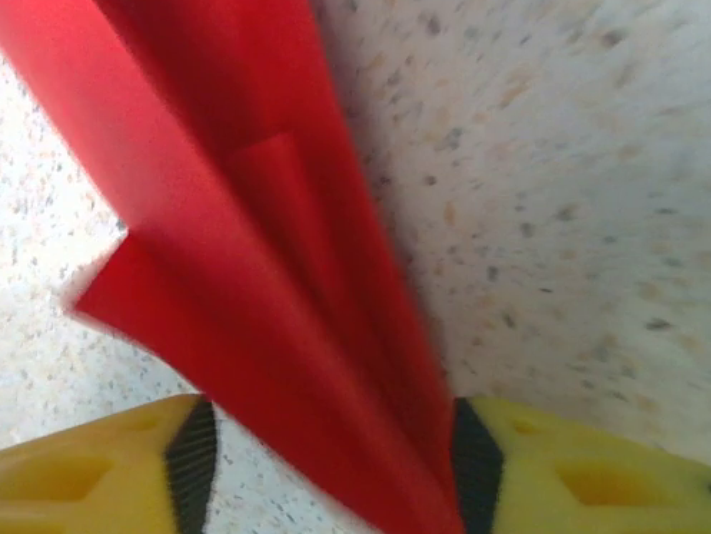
Query: Move the jaws to point at the red sheet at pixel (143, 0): how far each way, in meters? Roughly is fine.
Result: You'd go 0.04 m to the left and 0.06 m up.
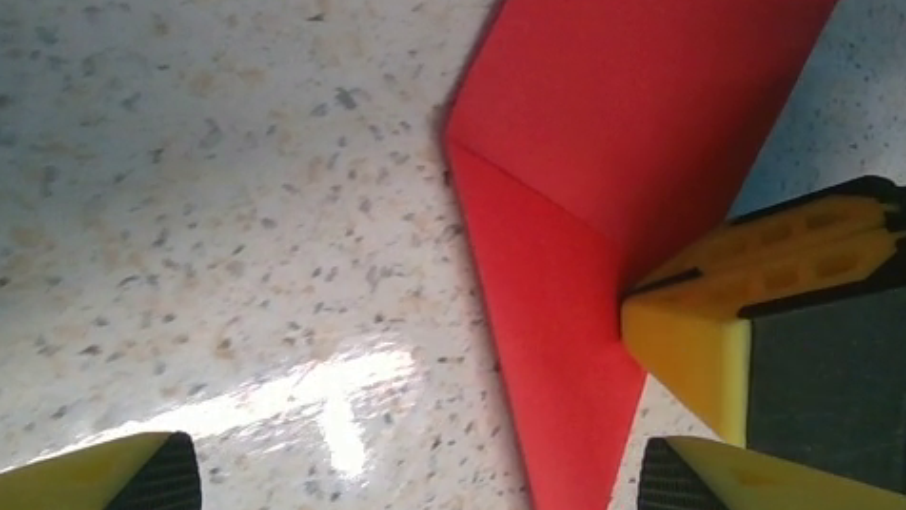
Query: Move the jaws to point at the red paper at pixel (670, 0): how far each way, in meters? Roughly is fine.
Result: You'd go 0.06 m to the right and 0.03 m up.
